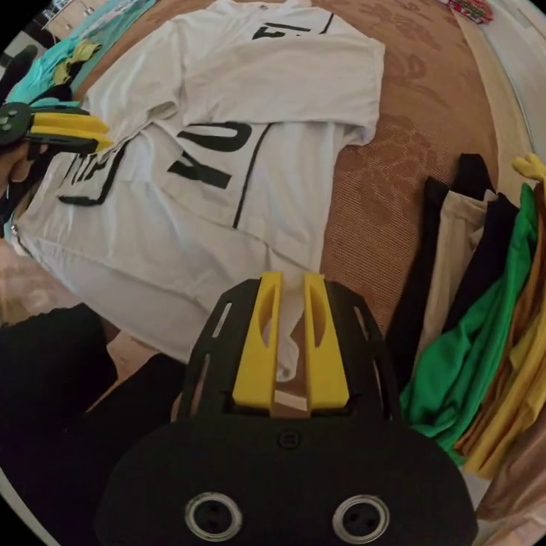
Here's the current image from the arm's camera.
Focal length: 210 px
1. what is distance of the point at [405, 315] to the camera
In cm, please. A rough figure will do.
21 cm
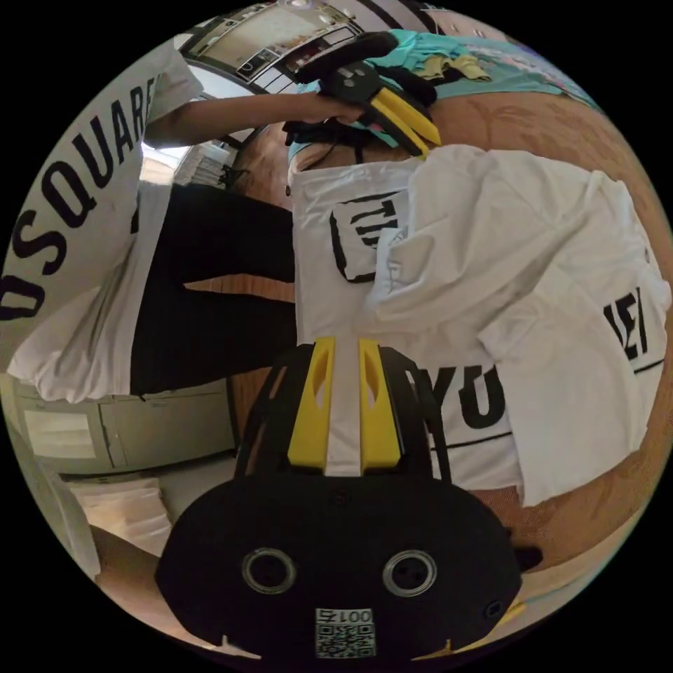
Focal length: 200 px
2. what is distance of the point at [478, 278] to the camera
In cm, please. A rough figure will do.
17 cm
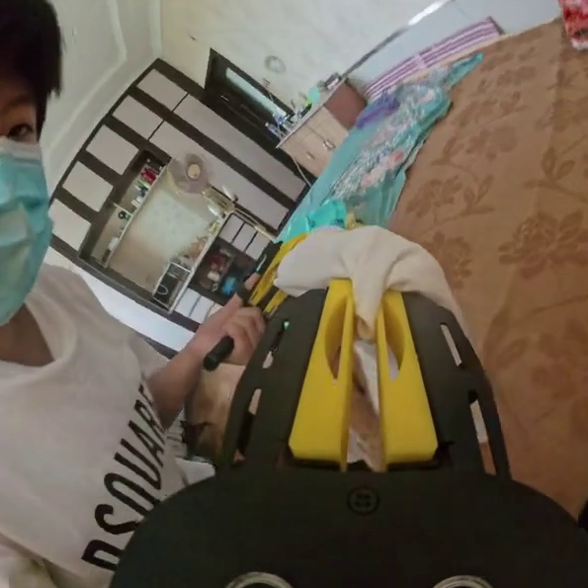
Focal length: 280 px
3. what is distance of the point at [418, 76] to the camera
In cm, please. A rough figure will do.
150 cm
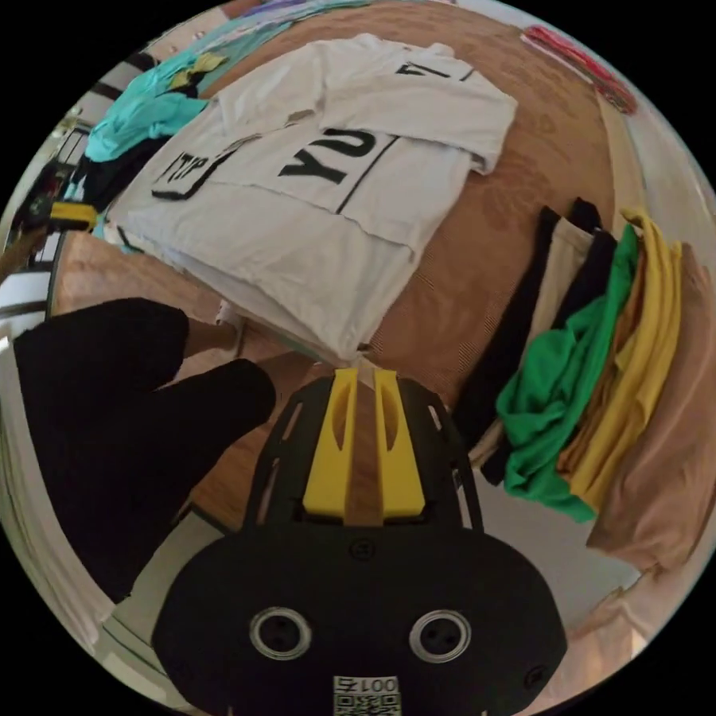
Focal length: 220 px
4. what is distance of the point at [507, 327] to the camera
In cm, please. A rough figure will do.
23 cm
